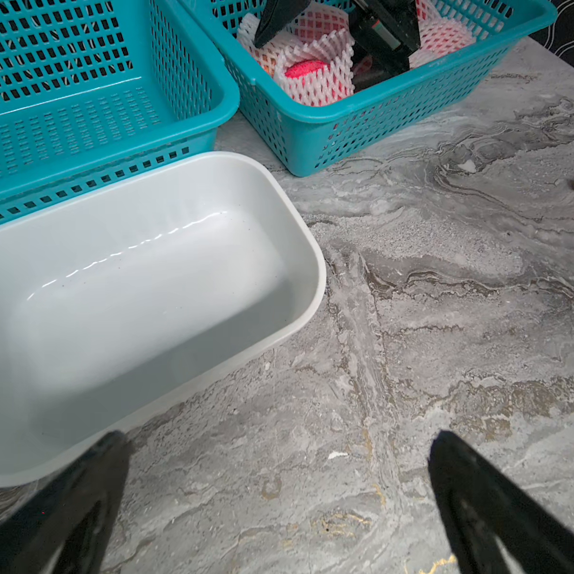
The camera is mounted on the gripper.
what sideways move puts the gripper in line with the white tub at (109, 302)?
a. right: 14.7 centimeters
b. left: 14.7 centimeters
b
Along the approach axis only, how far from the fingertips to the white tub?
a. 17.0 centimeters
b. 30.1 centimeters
a
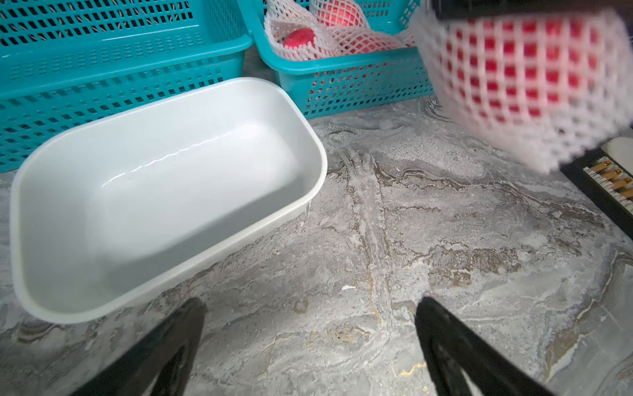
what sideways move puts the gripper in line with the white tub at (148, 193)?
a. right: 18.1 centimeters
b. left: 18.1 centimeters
b
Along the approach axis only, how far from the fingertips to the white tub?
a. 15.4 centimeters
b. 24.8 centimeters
a
